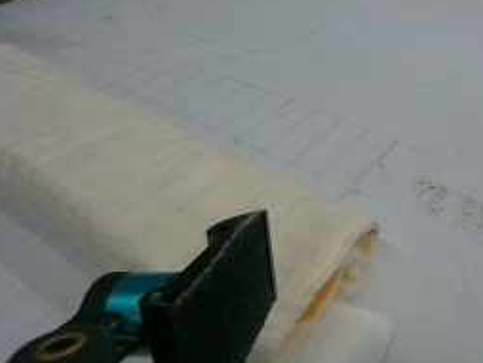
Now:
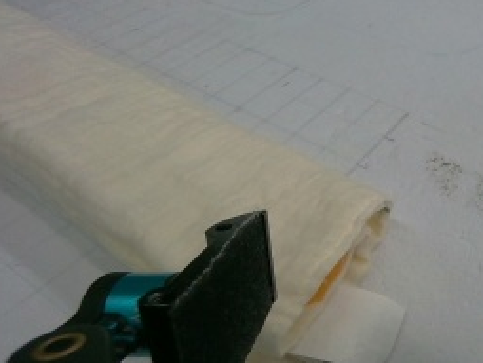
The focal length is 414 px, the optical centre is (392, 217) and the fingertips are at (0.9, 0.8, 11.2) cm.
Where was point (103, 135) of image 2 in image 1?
[111, 169]
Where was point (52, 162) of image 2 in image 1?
[64, 195]
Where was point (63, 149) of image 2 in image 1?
[75, 183]
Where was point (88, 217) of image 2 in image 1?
[96, 246]
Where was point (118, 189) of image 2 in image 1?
[125, 218]
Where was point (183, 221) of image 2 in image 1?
[185, 246]
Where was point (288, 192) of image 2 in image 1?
[282, 217]
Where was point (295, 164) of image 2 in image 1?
[290, 191]
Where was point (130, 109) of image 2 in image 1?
[136, 144]
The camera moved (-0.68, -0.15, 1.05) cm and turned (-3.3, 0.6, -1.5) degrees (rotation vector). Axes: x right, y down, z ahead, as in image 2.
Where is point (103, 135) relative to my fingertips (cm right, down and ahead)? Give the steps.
Same point in image 1: (111, 169)
Lens distortion: small
Corrected for the turn = (111, 169) rotated by (3.3, -0.6, 1.5) degrees = (104, 137)
Shift in y = 137 - 135 = 2 px, too small to triangulate
Estimated depth: about 17.9 cm
Right of the camera = (x - centre x) * depth / focal length = (103 - 392) * 17.9 / 414 = -12.5 cm
Down from the camera = (y - centre y) * depth / focal length = (135 - 217) * 17.9 / 414 = -3.5 cm
Offset = (right, down, depth) - fingertips = (-12.5, -3.5, 17.9) - (0.9, 0.8, 11.2) = (-13.4, -4.3, 6.7) cm
Between the fingers? no
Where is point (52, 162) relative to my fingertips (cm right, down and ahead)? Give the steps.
Same point in image 1: (64, 195)
Lens distortion: small
Corrected for the turn = (64, 195) rotated by (3.3, -0.6, 1.5) degrees = (56, 162)
Shift in x = 56 - 52 = 4 px, too small to triangulate
Estimated depth: about 17.0 cm
Right of the camera = (x - centre x) * depth / focal length = (52 - 392) * 17.0 / 414 = -14.0 cm
Down from the camera = (y - centre y) * depth / focal length = (162 - 217) * 17.0 / 414 = -2.3 cm
Offset = (right, down, depth) - fingertips = (-14.0, -2.3, 17.0) - (0.9, 0.8, 11.2) = (-14.9, -3.1, 5.8) cm
Between the fingers? no
